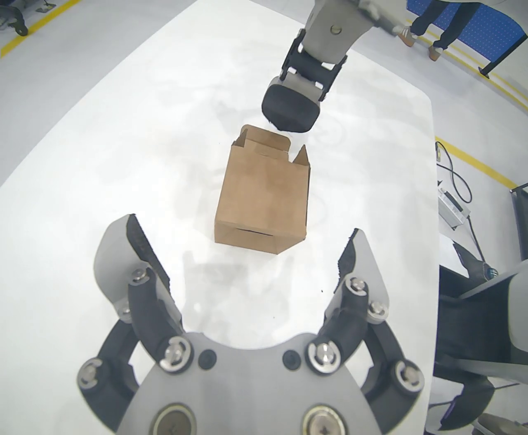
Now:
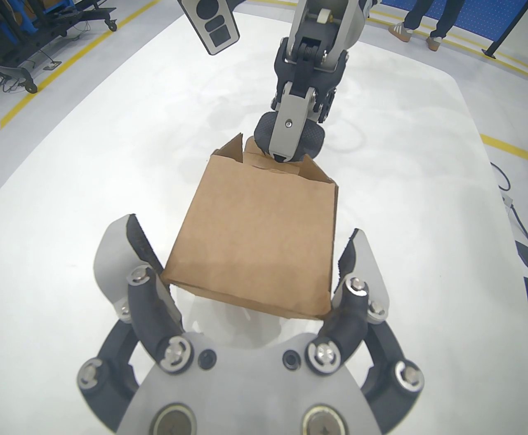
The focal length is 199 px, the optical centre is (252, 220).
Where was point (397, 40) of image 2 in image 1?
[401, 43]
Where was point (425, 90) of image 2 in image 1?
[402, 108]
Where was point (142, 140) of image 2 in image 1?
[168, 117]
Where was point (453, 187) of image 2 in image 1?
[401, 191]
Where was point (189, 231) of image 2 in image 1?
[223, 194]
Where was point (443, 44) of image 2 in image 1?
[443, 56]
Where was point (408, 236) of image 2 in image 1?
[359, 221]
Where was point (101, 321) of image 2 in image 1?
hidden
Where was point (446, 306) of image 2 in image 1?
hidden
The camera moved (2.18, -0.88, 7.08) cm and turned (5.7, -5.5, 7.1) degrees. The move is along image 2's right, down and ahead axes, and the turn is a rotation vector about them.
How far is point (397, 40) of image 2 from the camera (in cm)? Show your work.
Match in image 1: (401, 43)
Lens distortion: too large to triangulate
Depth by eye: about 173.3 cm
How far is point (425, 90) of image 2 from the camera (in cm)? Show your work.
Match in image 1: (402, 108)
Lens distortion: too large to triangulate
Depth by eye: about 33.7 cm
